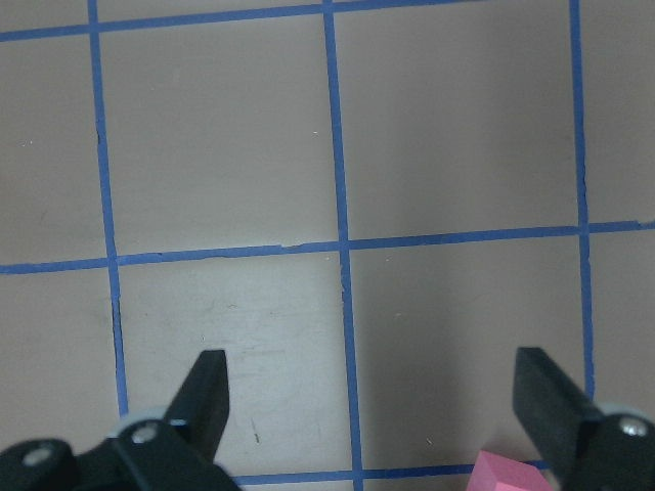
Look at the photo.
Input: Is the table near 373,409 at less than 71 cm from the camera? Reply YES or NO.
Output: YES
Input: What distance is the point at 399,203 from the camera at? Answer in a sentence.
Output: The point at 399,203 lies at roughly 47.8 cm from the camera.
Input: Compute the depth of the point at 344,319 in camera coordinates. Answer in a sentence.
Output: The point at 344,319 sits 48.3 cm from the camera.
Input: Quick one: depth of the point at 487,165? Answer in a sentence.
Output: The estimated depth of the point at 487,165 from the camera is 47.4 cm.
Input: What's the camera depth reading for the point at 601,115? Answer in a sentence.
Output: In camera coordinates, the point at 601,115 has a depth of 47.0 cm.
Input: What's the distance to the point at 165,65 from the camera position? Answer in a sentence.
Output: The point at 165,65 is at a depth of 47.7 cm.
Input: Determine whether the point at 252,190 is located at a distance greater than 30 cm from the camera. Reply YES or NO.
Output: YES
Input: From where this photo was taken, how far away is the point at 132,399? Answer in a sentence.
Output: From where the picture was taken, the point at 132,399 is about 49.1 cm away.
